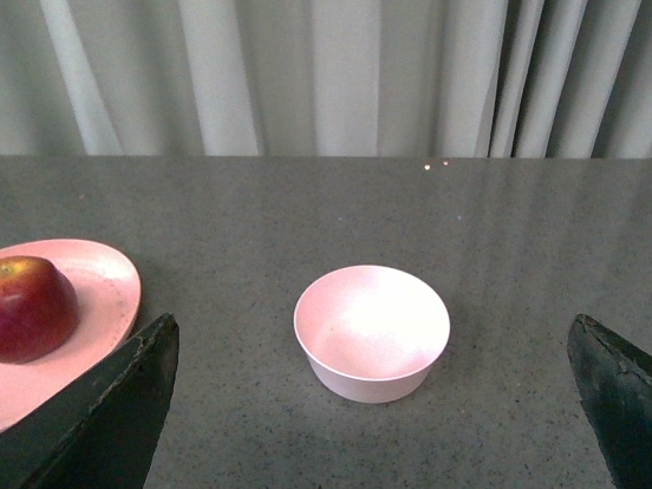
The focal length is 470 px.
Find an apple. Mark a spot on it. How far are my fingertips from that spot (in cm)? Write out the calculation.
Where the fingertips would meet: at (371, 327), depth ≈ 10.0 cm
Apple: at (19, 306), depth ≈ 36.9 cm
Forward = object depth − fingertip depth = 36.9 − 10.0 = 26.9 cm
Right of the fingertips ≈ -25.7 cm
Down from the fingertips ≈ 4.4 cm
Distance = √(forward² + right² + down²) = √(26.9² + (-25.7)² + 4.4²) = 37.5 cm
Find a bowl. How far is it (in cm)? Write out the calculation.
Location: (372, 333)
Edges: (308, 287), (428, 373)
Span in the image = √((428 − 308)² + (373 − 287)²) = 148 px
Actual span ≈ 12.5 cm
Depth = focal length × actual span ÷ span in the image = 470 × 12.5 ÷ 148 = 39.7 cm
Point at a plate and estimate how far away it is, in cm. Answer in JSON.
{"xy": [104, 288], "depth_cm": 46.7}
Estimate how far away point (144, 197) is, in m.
0.632
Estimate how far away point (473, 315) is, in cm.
44.4
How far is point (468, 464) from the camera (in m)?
0.322
